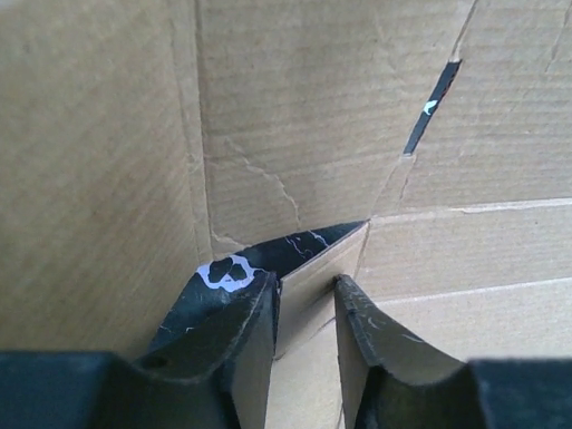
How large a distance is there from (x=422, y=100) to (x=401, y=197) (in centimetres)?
3.2

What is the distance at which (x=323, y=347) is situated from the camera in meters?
0.17

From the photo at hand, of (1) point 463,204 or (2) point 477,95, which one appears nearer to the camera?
(2) point 477,95

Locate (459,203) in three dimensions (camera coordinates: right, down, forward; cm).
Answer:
(5.8, -0.4, 14.3)

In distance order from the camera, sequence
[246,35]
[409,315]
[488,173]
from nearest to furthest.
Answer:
1. [246,35]
2. [488,173]
3. [409,315]

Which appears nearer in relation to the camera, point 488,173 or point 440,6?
point 440,6

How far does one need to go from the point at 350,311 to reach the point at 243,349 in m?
0.03

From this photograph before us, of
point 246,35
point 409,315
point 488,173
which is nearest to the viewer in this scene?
point 246,35

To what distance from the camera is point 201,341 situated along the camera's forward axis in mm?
88

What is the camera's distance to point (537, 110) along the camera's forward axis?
0.13 metres

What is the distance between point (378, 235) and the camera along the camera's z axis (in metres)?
0.15

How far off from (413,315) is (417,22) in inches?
4.51

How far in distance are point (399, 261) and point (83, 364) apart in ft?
0.44

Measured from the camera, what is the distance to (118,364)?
0.04 meters

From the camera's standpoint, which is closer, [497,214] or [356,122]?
[356,122]

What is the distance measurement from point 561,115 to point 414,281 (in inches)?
2.94

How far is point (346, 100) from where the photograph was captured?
0.12m

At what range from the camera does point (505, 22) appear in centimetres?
10.9

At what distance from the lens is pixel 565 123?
13.1cm

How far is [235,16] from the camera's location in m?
0.10

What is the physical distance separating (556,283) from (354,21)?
14.8 centimetres

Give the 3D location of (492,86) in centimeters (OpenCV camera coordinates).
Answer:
(5.8, -3.6, 11.9)

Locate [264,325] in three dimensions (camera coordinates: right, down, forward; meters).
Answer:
(-0.006, 0.029, 0.114)
